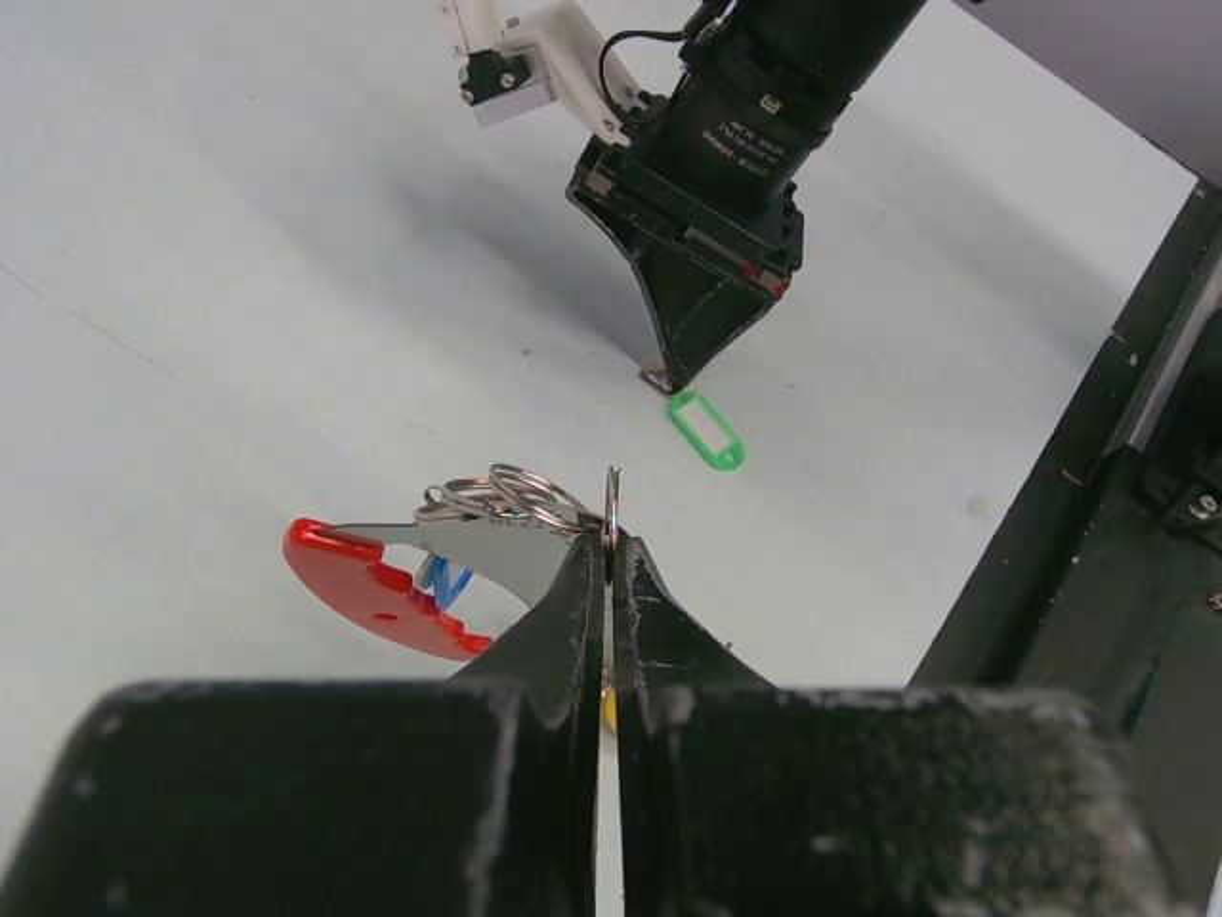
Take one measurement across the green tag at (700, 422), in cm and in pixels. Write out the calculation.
True size ~ 4.8 cm
Edges: (678, 396), (738, 467)
Apparent size = sqrt((738 - 678)**2 + (467 - 396)**2) = 93 px
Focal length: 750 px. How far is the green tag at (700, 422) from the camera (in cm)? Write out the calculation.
Depth = focal length * true size / apparent size = 750 * 4.8 / 93 = 38.7 cm
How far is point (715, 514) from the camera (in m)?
0.37
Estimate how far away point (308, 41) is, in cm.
43.9
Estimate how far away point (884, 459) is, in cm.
40.6
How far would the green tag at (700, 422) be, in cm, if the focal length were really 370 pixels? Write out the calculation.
Depth = focal length * true size / apparent size = 370 * 4.8 / 93 = 19.1 cm
